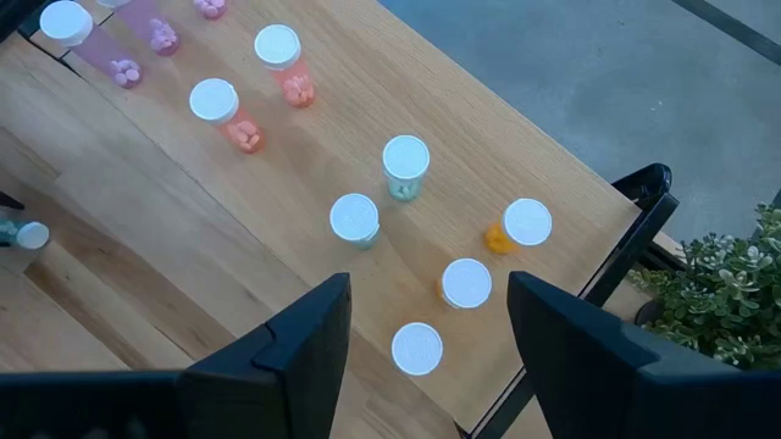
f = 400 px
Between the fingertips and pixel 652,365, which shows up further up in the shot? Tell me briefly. In the shot, the fingertips appear further up.
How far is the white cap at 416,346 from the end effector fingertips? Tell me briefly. Around 105 mm, I'd say.
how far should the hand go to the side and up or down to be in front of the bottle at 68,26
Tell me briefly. 208 mm to the left and 82 mm up, roughly.
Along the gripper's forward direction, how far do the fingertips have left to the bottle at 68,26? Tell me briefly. About 164 mm, forward only.
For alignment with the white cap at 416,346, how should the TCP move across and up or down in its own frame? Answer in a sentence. To line the gripper up with the white cap at 416,346 in its own frame, it should move 1 mm to the left and 77 mm down.
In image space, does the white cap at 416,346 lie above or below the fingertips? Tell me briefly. In the image, the white cap at 416,346 is below the fingertips.
